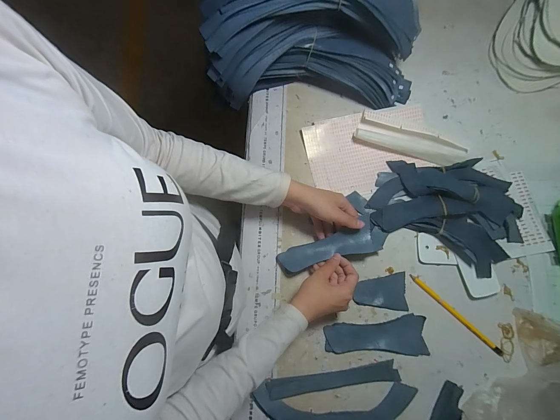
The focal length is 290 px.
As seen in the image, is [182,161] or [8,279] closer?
[8,279]

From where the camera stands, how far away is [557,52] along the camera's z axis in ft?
1.63

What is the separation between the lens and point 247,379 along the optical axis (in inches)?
13.86

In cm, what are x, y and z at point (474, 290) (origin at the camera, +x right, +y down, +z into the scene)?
(31.7, 13.2, 46.8)

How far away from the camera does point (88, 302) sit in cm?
16.3

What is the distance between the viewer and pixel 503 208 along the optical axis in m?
0.48

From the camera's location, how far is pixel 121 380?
17.3 centimetres

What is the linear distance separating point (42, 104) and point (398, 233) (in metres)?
0.49

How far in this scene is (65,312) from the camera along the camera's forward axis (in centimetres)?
15.3

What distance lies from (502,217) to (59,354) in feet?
1.95

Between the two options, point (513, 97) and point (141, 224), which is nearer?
point (141, 224)

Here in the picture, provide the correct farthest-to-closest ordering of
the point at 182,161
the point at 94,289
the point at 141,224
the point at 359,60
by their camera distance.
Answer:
the point at 359,60
the point at 182,161
the point at 141,224
the point at 94,289

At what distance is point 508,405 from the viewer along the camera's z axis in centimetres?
42.4

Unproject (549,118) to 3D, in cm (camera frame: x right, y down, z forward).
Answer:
(51.6, -17.6, 55.1)

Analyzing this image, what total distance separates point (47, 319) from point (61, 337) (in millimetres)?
12

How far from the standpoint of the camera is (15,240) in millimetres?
138

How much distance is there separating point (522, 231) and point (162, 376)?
0.58 m

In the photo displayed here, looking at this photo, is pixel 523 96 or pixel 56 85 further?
pixel 523 96

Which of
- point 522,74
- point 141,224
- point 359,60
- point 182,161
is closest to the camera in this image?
point 141,224

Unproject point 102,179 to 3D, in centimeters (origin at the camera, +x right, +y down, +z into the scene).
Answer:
(-11.3, -2.0, 18.2)

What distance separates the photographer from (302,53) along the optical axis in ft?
1.59

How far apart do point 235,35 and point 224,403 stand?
471 millimetres
